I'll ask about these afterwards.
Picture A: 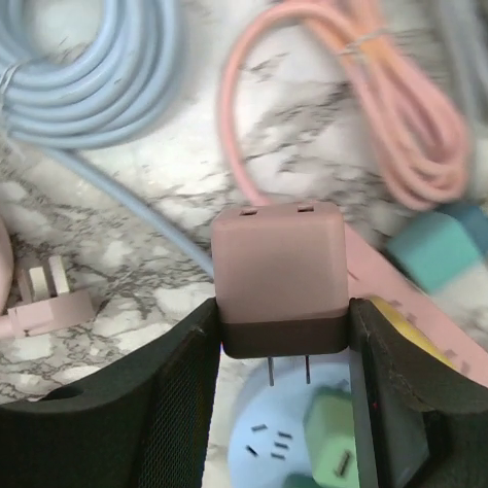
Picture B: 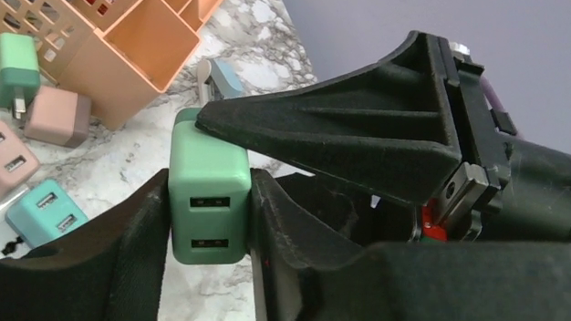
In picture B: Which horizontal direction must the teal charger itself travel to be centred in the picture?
right

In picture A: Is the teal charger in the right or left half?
right

